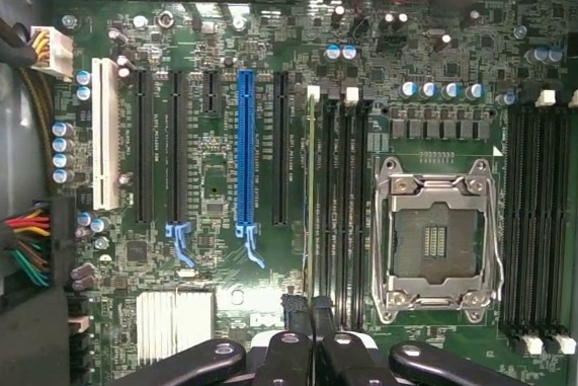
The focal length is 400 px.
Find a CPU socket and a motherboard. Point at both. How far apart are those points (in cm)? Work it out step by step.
CPU socket: at (435, 255), depth ≈ 24.4 cm
Motherboard: at (349, 151), depth ≈ 24.1 cm
Offset in the image plane ≈ 8.3 cm
Depth offset = 24.4 − 24.1 = 0.3 cm
Straight-line distance = √(offset in the image plane² + depth offset²) = √(8.3² + 0.3²) = 8.3 cm
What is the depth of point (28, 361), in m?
0.187
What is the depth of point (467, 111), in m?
0.243
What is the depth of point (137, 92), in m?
0.227
